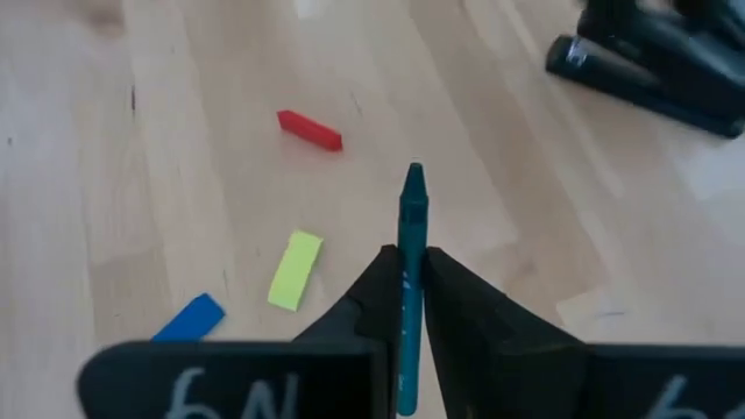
In a horizontally flipped copy of this photo, which side of the blue eraser near <200, 315> would the stapler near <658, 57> be on: right or left?
A: left B: right
Answer: A: left
To move the stapler onto the spot of the blue eraser near <200, 315> by the shortest path, which way does it go in the image, left or right?
A: left B: right
Answer: A: left
Which is safer from a crop that removes the bottom part of the photo, the stapler or the yellow eraser near <304, 246>?
A: the stapler B: the yellow eraser
Answer: A: the stapler
In top-left-origin pixel coordinates, is the y of the stapler minus the y of the blue eraser near <200, 315> negative or positive?
A: negative B: positive
Answer: A: negative
